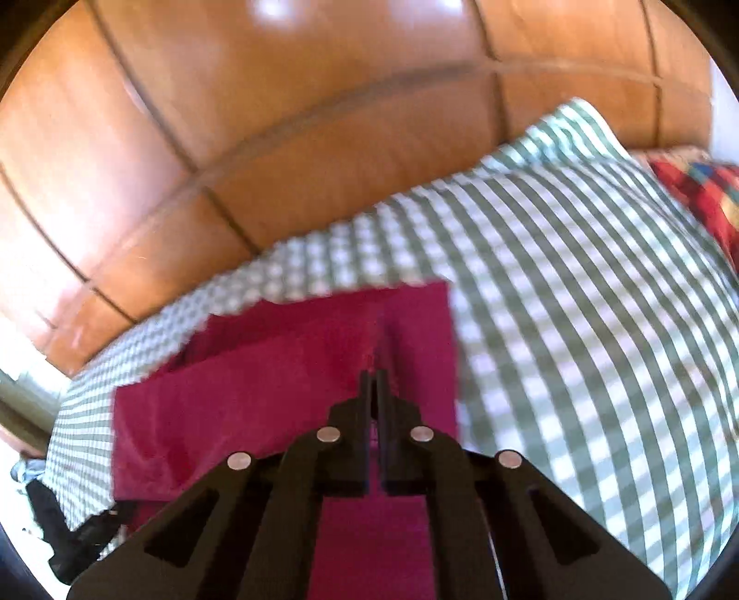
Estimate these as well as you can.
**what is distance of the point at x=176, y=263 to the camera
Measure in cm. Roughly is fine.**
approximately 39 cm

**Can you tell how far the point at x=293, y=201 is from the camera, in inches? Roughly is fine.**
approximately 14 in

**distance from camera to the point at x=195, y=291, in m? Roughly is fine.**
approximately 0.38 m

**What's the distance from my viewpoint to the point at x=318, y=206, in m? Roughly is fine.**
approximately 0.36 m

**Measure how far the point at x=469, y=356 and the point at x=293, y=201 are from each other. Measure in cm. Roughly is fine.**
approximately 29 cm

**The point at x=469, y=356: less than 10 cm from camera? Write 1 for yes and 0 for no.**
0

